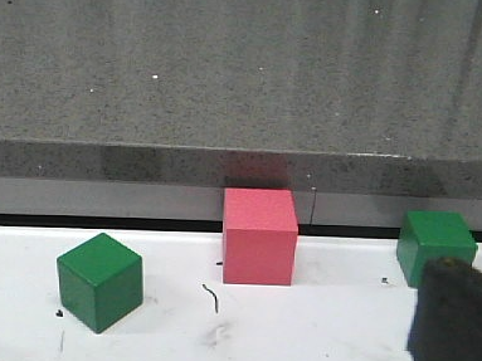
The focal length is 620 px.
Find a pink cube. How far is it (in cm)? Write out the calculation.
Location: (261, 225)
Endpoints: (260, 189), (260, 283)
Span in pixels = 283 - 189 = 94 px
Physical span ≈ 8.2 cm
Distance from the camera = focal length * physical span / span in pixels = 620 * 8.2 / 94 = 54.1 cm
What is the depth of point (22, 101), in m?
0.611
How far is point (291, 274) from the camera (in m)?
0.528
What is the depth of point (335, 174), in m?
0.559
